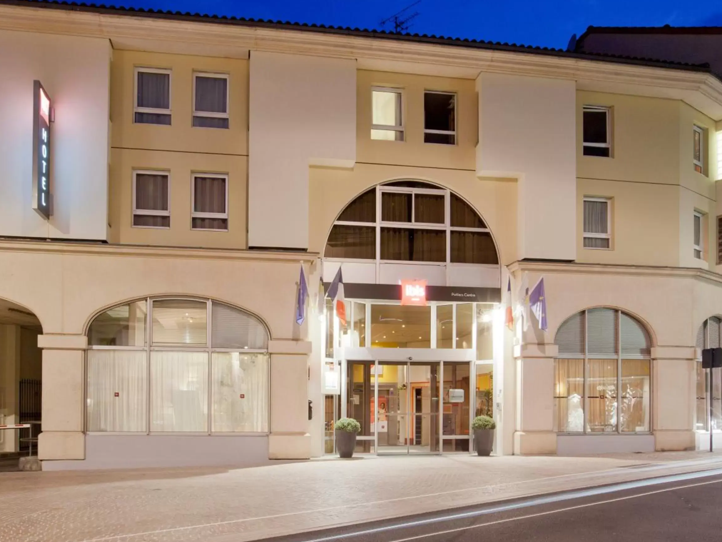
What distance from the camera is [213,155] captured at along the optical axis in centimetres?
2036

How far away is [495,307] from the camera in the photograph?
22.4m

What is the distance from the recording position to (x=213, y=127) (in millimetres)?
20532

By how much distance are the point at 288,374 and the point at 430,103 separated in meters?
8.01

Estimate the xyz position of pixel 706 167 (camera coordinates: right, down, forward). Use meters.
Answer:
(10.14, -3.04, 25.17)

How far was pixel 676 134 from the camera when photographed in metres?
23.5

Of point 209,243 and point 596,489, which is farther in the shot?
point 209,243

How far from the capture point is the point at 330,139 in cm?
2068

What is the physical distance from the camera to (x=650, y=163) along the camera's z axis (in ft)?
76.5

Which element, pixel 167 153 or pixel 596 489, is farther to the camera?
pixel 167 153

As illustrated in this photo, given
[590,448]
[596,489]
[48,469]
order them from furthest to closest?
[590,448]
[48,469]
[596,489]

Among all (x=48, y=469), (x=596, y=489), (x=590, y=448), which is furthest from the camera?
(x=590, y=448)

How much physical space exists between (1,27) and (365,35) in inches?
332

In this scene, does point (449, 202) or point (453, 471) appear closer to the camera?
point (453, 471)

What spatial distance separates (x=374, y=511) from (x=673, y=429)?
12.6 meters

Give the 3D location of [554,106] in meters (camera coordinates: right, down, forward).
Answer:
(5.02, -4.29, 22.14)

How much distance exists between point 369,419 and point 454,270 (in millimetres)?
4389

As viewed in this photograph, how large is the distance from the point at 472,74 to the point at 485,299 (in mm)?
5830

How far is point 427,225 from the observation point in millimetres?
21860

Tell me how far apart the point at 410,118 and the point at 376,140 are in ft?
3.60

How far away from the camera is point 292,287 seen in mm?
20142

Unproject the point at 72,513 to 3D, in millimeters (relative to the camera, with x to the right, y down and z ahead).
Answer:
(-4295, 3604, 12568)

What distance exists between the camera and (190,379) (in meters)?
19.7
